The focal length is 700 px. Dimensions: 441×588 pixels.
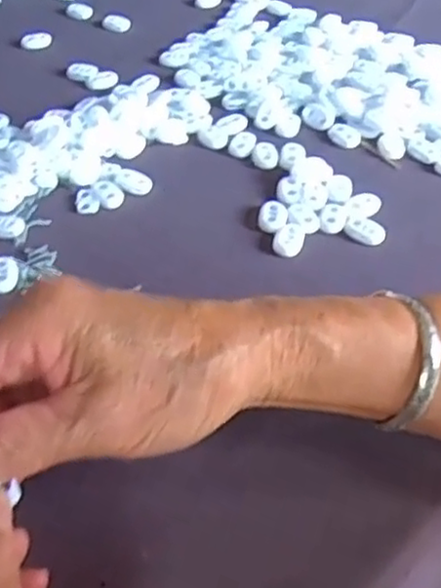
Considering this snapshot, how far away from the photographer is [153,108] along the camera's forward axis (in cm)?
46.1

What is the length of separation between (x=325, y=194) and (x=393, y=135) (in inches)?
3.05

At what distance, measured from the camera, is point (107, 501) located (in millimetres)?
276

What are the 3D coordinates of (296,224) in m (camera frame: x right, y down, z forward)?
(0.043, -0.040, 0.399)

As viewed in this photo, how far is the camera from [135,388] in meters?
0.24

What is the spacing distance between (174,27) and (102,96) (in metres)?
0.12

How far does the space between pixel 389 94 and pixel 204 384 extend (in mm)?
315

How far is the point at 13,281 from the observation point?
0.36 metres

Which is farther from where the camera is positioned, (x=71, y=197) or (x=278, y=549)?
(x=71, y=197)

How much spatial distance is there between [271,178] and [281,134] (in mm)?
54

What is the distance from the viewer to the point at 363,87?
1.602ft

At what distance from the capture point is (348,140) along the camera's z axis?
462 mm

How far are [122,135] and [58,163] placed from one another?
0.159 ft

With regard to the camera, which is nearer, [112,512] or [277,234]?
[112,512]

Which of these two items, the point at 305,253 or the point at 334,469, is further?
the point at 305,253

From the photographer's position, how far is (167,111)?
1.517 ft

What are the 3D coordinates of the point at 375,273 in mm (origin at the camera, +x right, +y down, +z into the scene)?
(84, -12, 390)

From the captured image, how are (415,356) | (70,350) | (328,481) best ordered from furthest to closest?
(328,481), (415,356), (70,350)

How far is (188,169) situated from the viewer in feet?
1.43

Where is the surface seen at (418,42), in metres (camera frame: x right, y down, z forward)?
(0.156, -0.199, 0.550)

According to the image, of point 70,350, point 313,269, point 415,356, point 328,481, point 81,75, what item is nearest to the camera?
point 70,350

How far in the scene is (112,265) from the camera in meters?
0.38
